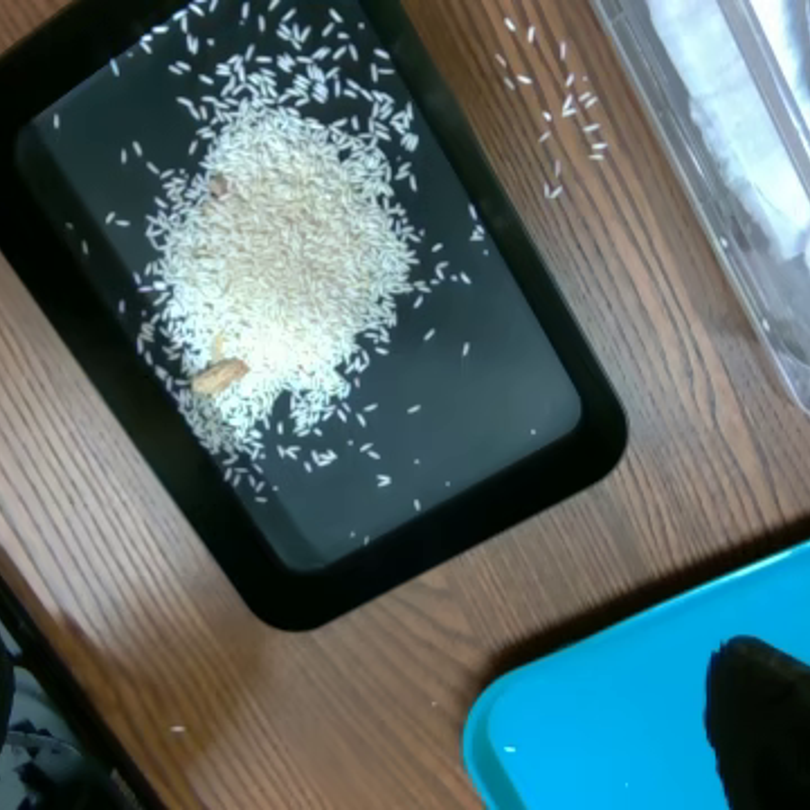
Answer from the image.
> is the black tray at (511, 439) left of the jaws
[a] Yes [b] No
b
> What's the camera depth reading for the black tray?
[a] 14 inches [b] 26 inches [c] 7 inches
a
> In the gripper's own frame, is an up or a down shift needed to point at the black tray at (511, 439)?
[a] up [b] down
b
